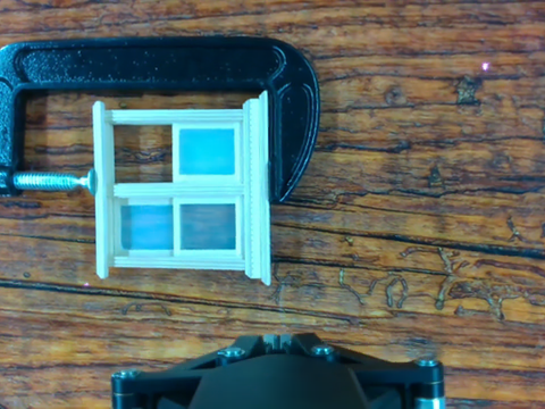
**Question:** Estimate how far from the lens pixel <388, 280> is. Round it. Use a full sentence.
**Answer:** The range from the camera to pixel <388, 280> is 44 cm.

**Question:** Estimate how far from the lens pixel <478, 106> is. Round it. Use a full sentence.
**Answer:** The range from the camera to pixel <478, 106> is 44 cm.

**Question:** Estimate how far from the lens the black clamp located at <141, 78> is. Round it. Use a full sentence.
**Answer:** The range from the camera to the black clamp located at <141, 78> is 44 cm.

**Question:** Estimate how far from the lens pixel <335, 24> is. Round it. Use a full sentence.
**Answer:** The range from the camera to pixel <335, 24> is 44 cm.

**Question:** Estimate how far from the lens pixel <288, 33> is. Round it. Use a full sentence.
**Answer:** The range from the camera to pixel <288, 33> is 45 cm.

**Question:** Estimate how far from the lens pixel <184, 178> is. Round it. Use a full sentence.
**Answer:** The range from the camera to pixel <184, 178> is 45 cm.

